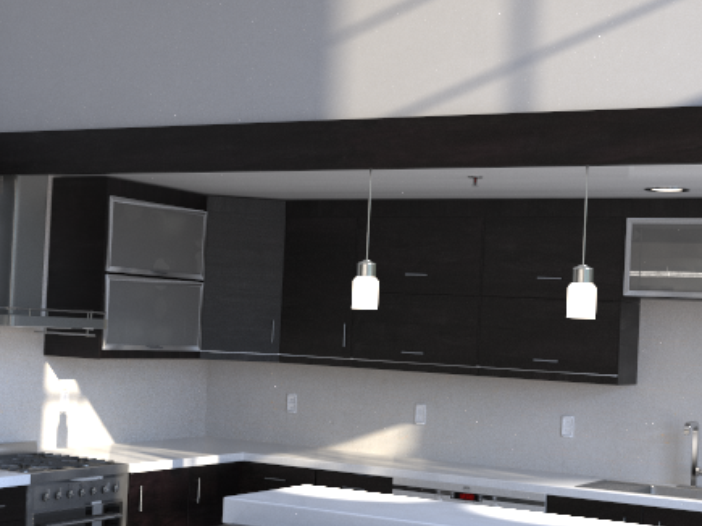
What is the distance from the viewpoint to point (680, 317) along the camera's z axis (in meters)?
7.34

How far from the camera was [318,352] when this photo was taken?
7.86 meters

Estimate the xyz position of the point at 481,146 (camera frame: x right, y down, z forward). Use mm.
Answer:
(472, -427, 5329)

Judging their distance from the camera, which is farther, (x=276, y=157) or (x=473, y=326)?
(x=473, y=326)

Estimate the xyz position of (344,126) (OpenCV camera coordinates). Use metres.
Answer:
(-0.03, -0.53, 5.59)

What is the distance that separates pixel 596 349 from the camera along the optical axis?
718 cm

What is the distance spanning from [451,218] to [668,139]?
102 inches

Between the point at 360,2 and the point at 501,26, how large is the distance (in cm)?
59

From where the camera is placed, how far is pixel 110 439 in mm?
7693

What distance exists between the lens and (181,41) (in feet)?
19.6

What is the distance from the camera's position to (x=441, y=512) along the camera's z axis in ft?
16.6

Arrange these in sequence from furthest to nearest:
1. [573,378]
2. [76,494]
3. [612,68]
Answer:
1. [573,378]
2. [76,494]
3. [612,68]

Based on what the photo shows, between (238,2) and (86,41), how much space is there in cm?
78

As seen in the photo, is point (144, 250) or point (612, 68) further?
point (144, 250)

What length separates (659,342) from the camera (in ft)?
24.2

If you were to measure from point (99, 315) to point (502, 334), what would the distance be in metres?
2.05

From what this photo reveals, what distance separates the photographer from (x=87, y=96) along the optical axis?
20.3 ft

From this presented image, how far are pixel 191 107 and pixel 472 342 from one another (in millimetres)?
2254

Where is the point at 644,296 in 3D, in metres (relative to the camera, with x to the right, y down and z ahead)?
(1.40, 0.16, 7.08)

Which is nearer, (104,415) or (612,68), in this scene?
(612,68)

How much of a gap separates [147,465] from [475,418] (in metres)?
1.90

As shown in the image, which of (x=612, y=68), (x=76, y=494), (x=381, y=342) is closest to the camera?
(x=612, y=68)

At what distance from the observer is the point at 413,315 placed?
7.62 m
